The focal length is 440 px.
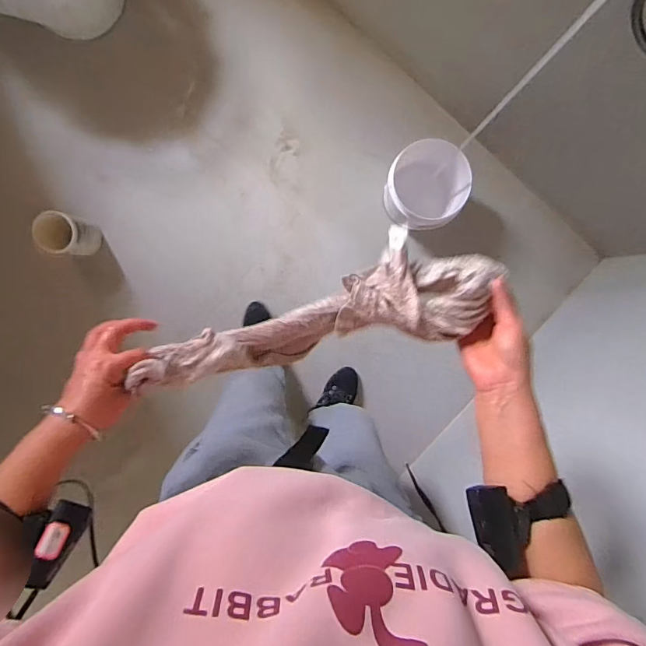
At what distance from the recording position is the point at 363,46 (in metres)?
1.223

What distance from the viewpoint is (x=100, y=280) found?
4.434 ft

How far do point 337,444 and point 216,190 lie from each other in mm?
937

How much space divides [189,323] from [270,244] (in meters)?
0.345

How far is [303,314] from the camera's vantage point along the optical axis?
516 mm

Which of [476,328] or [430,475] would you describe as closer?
[476,328]

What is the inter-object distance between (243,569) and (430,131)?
4.057 feet

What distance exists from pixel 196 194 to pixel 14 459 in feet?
3.627

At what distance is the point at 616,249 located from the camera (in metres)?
1.164

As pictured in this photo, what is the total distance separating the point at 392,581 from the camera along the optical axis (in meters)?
0.264

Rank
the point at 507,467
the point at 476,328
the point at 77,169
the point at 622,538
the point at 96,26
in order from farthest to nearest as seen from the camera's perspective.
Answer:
the point at 77,169 → the point at 96,26 → the point at 622,538 → the point at 476,328 → the point at 507,467

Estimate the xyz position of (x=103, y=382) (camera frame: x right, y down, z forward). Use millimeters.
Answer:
(-231, 62, 458)

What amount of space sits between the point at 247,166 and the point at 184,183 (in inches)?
8.17

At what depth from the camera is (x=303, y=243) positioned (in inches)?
53.25

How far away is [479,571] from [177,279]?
1.242m

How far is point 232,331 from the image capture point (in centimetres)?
51.6

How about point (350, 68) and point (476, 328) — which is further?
point (350, 68)

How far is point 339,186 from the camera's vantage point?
1329 millimetres

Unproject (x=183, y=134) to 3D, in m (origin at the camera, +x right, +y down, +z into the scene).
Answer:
(-0.435, -0.588, 1.359)

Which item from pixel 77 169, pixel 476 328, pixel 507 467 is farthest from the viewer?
pixel 77 169

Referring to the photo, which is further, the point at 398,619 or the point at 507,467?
the point at 507,467

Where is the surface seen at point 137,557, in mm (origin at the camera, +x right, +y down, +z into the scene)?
(-116, 146, 272)

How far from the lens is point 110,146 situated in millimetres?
1334
